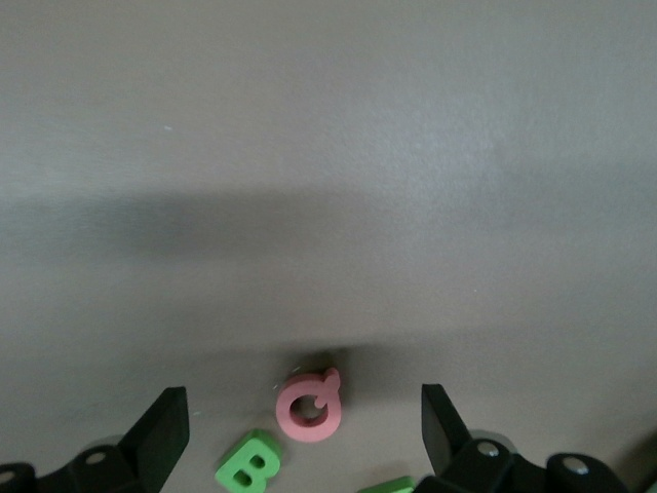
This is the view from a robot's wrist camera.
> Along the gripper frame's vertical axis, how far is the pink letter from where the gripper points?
down 3.2 cm
